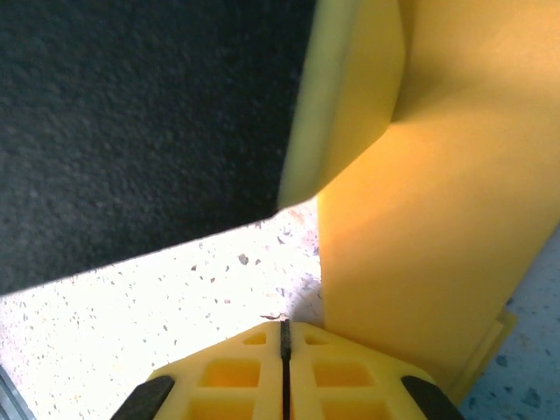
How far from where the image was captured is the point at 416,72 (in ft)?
0.222

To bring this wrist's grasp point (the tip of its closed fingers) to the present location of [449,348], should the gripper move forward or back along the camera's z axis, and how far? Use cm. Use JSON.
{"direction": "back", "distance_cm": 2.3}

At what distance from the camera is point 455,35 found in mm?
63

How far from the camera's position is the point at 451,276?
6.8 cm

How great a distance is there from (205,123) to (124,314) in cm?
13.5

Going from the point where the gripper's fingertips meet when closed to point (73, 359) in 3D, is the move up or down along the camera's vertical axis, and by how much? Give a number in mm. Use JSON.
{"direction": "down", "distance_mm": 43}

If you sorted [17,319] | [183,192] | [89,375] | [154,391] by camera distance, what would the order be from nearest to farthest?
[183,192] → [154,391] → [89,375] → [17,319]

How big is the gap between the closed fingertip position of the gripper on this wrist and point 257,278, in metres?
0.019

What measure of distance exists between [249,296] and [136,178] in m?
0.073

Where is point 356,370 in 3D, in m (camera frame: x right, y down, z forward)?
(0.015, 0.032, 0.069)

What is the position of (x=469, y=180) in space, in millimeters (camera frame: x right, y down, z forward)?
(36, -6, 65)

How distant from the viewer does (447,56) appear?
6.4 cm

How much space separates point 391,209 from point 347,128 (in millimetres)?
33

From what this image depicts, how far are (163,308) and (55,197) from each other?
104mm

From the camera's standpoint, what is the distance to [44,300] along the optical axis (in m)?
0.195

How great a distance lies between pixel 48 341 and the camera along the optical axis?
0.650 ft

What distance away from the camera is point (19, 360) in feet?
0.762

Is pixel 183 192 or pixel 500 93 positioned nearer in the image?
pixel 183 192

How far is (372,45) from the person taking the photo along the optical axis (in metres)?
0.043

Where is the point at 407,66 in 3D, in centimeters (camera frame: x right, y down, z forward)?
(2.5, -3.0, 6.8)

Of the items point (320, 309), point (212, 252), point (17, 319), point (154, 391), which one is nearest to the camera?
point (154, 391)

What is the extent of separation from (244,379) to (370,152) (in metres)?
0.055

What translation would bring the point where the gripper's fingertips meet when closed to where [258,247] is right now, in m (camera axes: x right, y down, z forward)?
(-0.008, -0.025, 0.005)

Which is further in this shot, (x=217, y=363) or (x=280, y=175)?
(x=217, y=363)

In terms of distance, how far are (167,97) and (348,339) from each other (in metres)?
0.071

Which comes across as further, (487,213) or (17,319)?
(17,319)

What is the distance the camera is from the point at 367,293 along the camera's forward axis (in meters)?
0.079
